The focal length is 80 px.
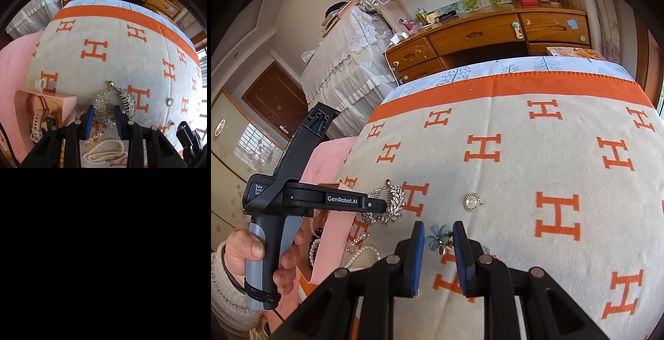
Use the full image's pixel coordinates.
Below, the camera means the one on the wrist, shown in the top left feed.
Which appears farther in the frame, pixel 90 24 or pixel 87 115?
pixel 90 24

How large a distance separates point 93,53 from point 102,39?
0.038 metres

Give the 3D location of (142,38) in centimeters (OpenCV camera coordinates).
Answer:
(9.1, -11.2, 13.8)

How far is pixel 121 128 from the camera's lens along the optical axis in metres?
0.072

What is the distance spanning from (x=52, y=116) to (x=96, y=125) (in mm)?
82

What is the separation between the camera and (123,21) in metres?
0.140

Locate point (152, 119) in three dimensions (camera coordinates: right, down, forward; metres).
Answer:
(0.096, 0.063, 0.127)

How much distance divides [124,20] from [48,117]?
272 mm

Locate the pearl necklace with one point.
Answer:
(104,151)

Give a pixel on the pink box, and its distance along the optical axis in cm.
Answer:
(51,103), 12.4 cm

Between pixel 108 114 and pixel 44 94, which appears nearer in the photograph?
pixel 44 94

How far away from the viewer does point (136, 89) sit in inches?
5.12

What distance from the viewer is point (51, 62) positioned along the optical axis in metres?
0.130

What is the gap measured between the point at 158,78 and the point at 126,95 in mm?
81

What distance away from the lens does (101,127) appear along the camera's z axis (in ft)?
0.409

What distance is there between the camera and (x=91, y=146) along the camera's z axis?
0.122m

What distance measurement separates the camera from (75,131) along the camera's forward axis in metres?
0.063

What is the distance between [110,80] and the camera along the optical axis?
0.130 meters
